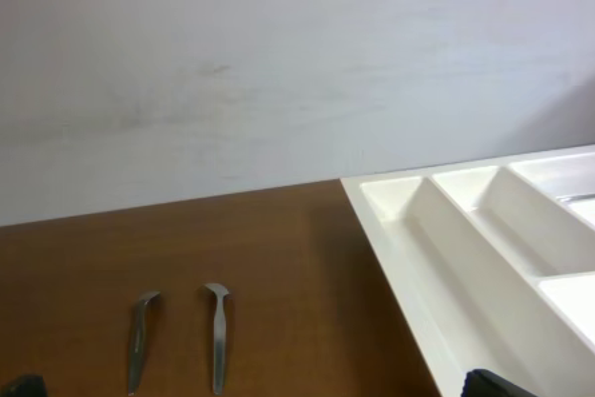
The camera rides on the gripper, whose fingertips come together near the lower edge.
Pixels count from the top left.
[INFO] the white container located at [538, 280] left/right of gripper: right
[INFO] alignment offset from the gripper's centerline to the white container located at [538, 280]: right: 200 millimetres and down: 87 millimetres
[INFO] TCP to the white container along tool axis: 194 millimetres
